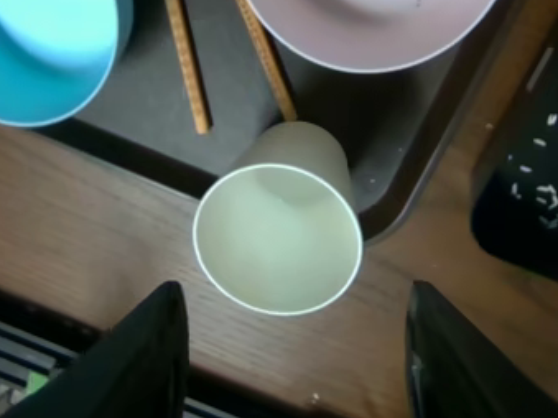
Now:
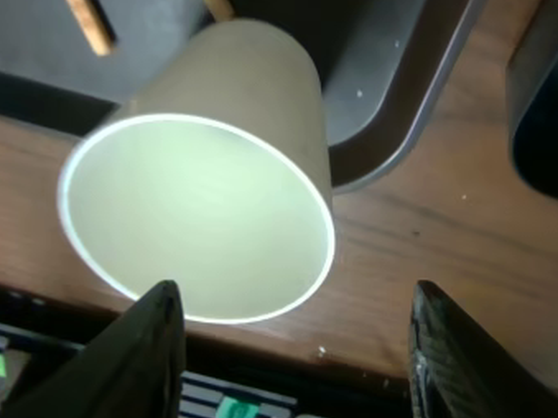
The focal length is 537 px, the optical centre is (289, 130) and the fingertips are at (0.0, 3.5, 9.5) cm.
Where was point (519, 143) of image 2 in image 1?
[475, 217]
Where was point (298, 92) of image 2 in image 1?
[339, 169]
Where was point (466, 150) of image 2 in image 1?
[439, 230]
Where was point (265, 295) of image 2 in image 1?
[307, 294]
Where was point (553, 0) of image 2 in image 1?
[501, 131]
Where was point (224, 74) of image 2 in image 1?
[302, 151]
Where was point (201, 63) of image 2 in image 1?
[285, 143]
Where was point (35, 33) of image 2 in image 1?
[155, 116]
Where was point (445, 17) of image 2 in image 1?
[433, 135]
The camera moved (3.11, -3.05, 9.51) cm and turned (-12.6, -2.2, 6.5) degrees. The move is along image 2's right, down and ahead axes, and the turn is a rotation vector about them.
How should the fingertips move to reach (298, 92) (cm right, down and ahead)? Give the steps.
Same point in image 1: (339, 169)
Lens distortion: small
Without the rotation = (339, 169) rotated by (12.6, 2.2, -6.5) degrees = (358, 43)
Shift in x = 358 - 298 = 60 px
Pixels from centre = 358 - 289 = 69 px
Depth = (focal length * move right - pixels from centre * move ahead) / shift = (537 * 3.11 - 69 * 9.51) / 60 = (1670.07 - 656.19) / 60 = 1013.88 / 60 = 16.9 cm
Right of the camera = (x - centre x) * depth / focal length = (298 - 289) * 16.9 / 537 = 0.3 cm
Down from the camera = (y - centre y) * depth / focal length = (92 - 130) * 16.9 / 537 = -1.2 cm
From the fingertips = (right, down, depth) - fingertips = (0.3, -1.2, 16.9) - (0.0, 3.5, 9.5) = (0.3, -4.7, 7.4) cm
If I closed now, would that point be between the fingertips? no
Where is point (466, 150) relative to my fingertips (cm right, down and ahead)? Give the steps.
Same point in image 1: (439, 230)
Lens distortion: small
Without the rotation = (439, 230) rotated by (12.6, 2.2, -6.5) degrees = (463, 93)
Shift in y = 93 - 150 = -57 px
Pixels from centre = 93 - 130 = -37 px
Depth = (focal length * move down - pixels from centre * move ahead) / shift = (537 * (-3.05) - (-37) * 9.51) / (-57) = (-1637.85 - (-351.87)) / (-57) = -1285.98 / (-57) = 22.6 cm
Right of the camera = (x - centre x) * depth / focal length = (466 - 289) * 22.6 / 537 = 7.4 cm
Down from the camera = (y - centre y) * depth / focal length = (150 - 130) * 22.6 / 537 = 0.8 cm
From the fingertips = (right, down, depth) - fingertips = (7.4, 0.8, 22.6) - (0.0, 3.5, 9.5) = (7.4, -2.7, 13.1) cm
If I closed now, would that point be between the fingertips? no
